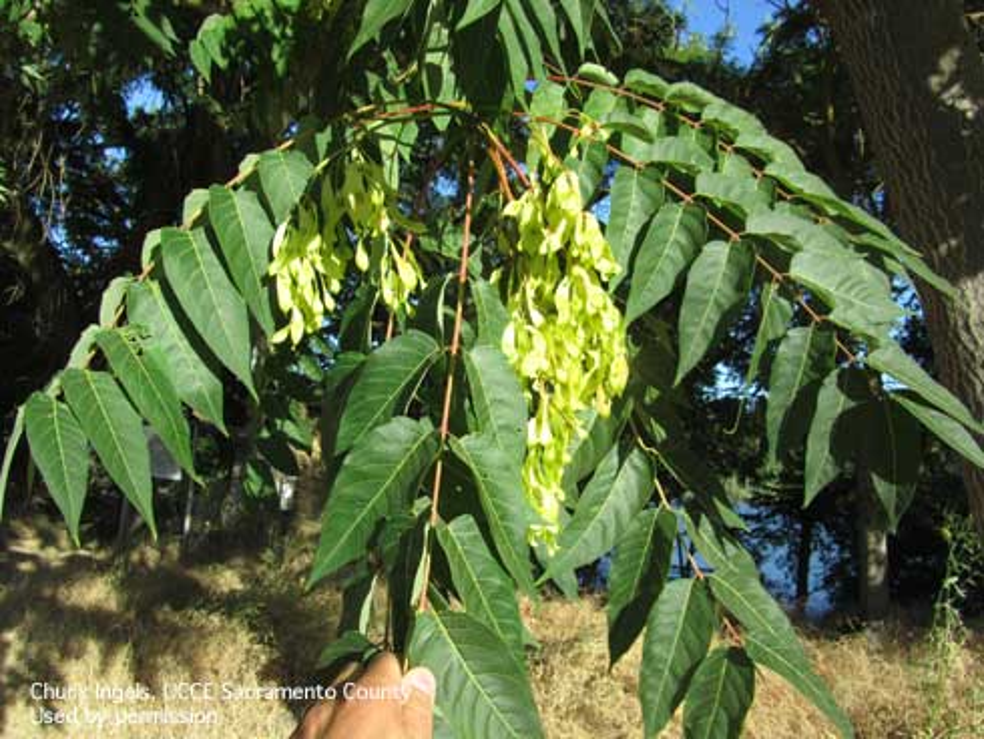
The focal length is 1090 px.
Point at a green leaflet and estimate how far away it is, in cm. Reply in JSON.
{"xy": [372, 488], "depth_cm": 67.7}
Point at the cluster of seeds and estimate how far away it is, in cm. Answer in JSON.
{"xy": [559, 330], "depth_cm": 75.1}
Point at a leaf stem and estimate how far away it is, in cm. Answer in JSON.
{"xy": [450, 378], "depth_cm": 74.3}
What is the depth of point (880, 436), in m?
0.76
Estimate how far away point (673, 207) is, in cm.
81.8
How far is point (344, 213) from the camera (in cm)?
85.2
